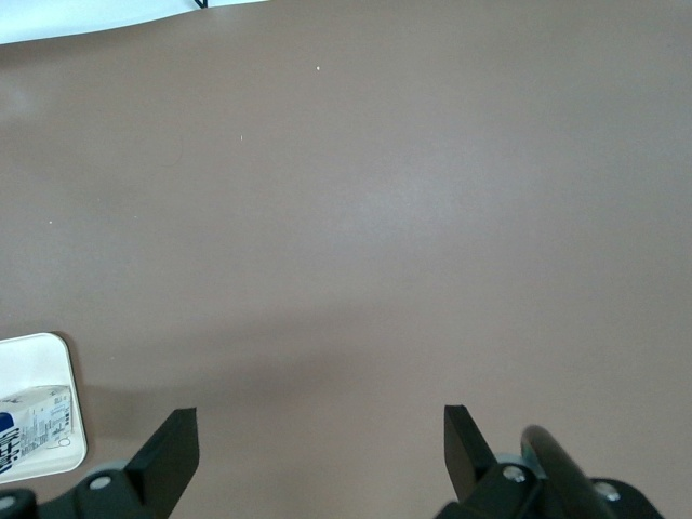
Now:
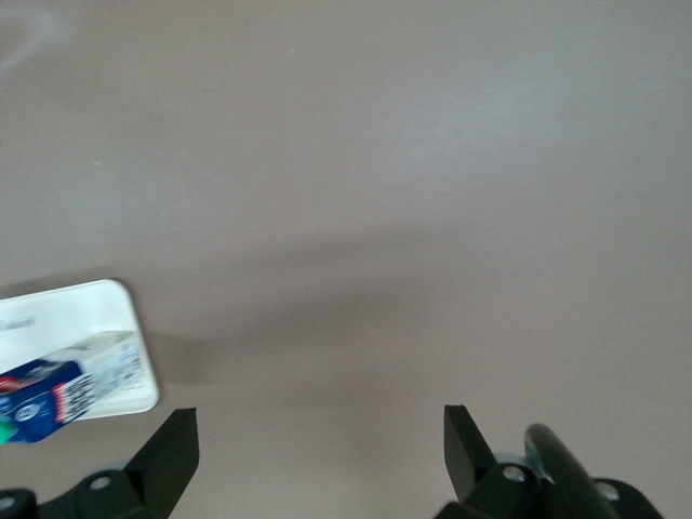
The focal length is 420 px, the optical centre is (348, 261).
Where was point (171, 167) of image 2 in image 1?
[124, 228]
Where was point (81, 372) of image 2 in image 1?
[13, 423]
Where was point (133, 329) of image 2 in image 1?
[67, 383]
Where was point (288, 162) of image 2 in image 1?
[233, 229]
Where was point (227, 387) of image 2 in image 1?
hidden
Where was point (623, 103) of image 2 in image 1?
[501, 194]
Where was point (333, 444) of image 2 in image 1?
[264, 496]
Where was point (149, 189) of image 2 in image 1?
[101, 248]
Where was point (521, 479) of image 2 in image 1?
on the gripper
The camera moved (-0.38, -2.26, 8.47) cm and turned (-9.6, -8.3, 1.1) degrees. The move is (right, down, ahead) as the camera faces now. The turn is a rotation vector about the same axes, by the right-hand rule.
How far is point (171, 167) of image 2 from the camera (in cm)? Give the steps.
Match in image 1: (124, 228)
Lens distortion: small
Corrected for the turn = (124, 228) rotated by (9.6, 8.3, -1.1) degrees = (191, 164)
Parallax in x = 191 - 171 = 20 px
Pixels from centre = 191 - 348 = -157 px
Depth = (focal length * move right - pixels from centre * move ahead) / parallax = (420 * (-0.38) - (-157) * 8.47) / 20 = (-159.6 - (-1329.79)) / 20 = 1170.19 / 20 = 58.5 cm
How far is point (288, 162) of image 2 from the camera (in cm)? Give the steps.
Match in image 1: (233, 229)
Lens distortion: small
Corrected for the turn = (233, 229) rotated by (9.6, 8.3, -1.1) degrees = (293, 160)
Parallax in x = 293 - 288 = 5 px, too small to triangulate
Estimated depth ~ 55.7 cm
